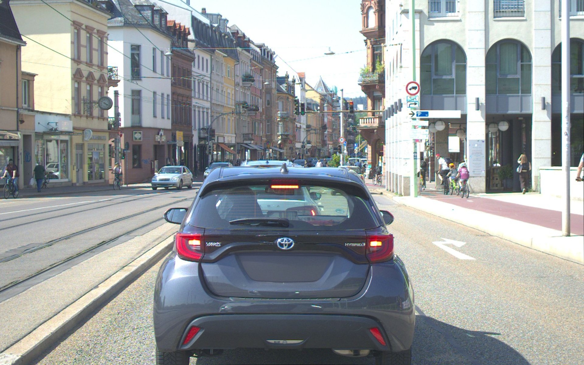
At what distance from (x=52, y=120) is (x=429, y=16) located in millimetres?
26563

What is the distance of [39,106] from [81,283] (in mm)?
50269

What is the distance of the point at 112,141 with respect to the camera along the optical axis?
7394cm

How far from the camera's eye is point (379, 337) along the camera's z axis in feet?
21.8

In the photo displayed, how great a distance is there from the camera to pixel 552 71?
45.3 meters

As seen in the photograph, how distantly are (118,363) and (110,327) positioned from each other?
1.70 m

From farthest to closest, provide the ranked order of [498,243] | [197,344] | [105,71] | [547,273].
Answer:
[105,71], [498,243], [547,273], [197,344]

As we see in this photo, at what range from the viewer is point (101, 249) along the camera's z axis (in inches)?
700

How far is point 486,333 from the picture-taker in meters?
9.59

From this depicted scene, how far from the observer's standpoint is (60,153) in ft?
221

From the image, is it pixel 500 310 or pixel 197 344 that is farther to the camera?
pixel 500 310

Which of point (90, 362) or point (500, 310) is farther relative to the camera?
point (500, 310)

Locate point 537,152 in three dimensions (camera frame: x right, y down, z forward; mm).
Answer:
(11984, -1243, 50491)

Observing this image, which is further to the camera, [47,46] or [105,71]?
[105,71]

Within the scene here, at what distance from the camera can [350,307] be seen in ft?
22.2

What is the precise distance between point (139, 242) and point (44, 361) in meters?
11.0

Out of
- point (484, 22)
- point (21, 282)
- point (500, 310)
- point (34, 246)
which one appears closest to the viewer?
point (500, 310)

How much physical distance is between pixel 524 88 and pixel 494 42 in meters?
2.45

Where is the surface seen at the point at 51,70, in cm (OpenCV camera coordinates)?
(-1547, -698, 6751)

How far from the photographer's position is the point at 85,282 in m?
12.4

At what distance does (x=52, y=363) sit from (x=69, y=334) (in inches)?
41.5

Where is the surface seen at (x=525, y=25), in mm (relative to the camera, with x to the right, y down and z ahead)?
(10242, -6648, 45373)

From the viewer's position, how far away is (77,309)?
10.0 meters
